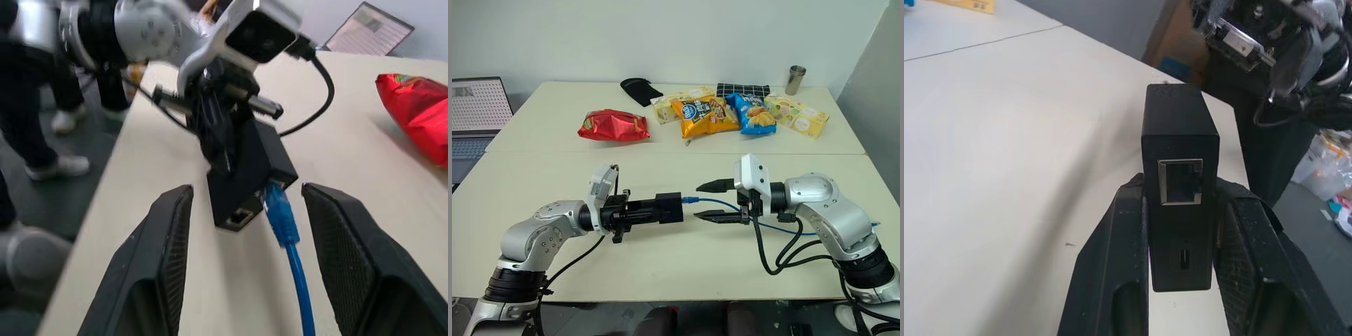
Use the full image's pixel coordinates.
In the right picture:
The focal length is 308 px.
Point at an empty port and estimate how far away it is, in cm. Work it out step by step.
Location: (1181, 182)
Edges: (1159, 182), (1202, 182)
Size in the image = 1202 − 1159 = 43 px
Real size ≈ 1.1 cm
Distance from the camera = focal length × real size ÷ size in the image = 308 × 1.1 ÷ 43 = 7.9 cm
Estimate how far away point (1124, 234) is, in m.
0.066
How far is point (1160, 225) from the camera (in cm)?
8.6
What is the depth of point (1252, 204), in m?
0.074
